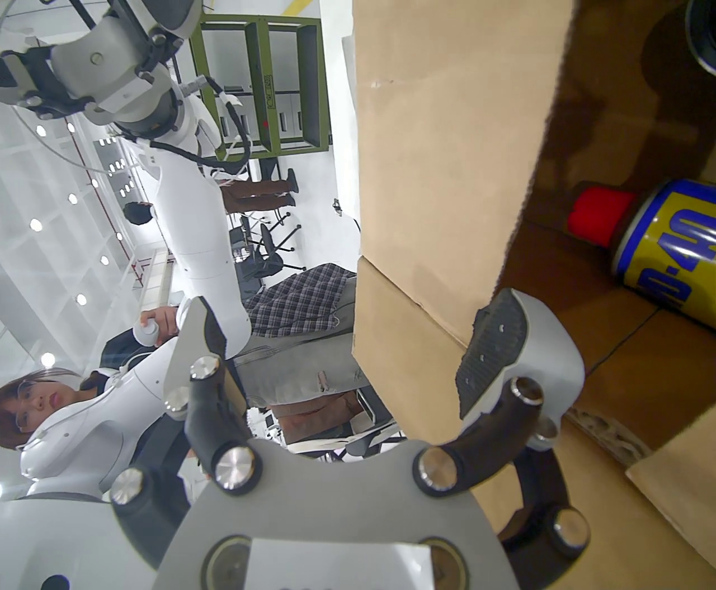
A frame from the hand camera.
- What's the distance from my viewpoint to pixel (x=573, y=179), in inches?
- 7.2 inches.
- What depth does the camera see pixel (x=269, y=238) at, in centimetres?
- 354.0 centimetres.
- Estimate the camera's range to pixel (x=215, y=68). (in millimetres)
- 1394 millimetres.
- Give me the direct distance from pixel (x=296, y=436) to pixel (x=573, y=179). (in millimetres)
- 1433 millimetres.
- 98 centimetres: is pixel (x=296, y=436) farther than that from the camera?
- Yes.
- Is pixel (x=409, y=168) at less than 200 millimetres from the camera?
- Yes.
